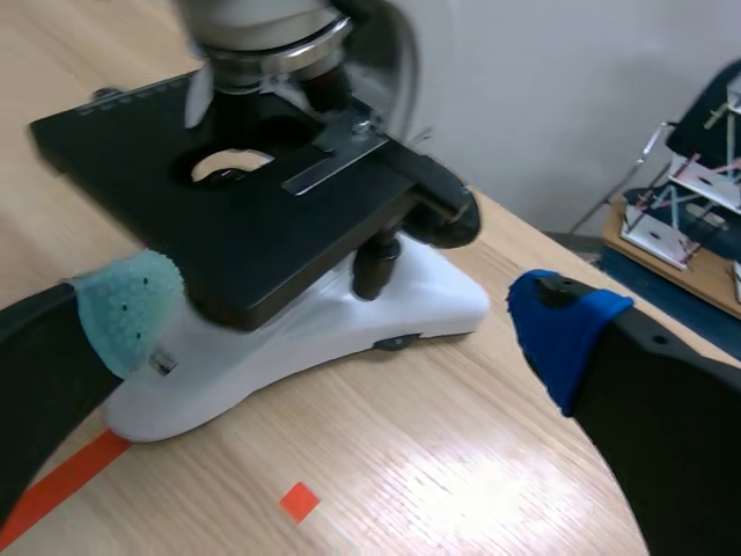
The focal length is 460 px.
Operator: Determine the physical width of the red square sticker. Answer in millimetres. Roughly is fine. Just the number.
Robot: 19
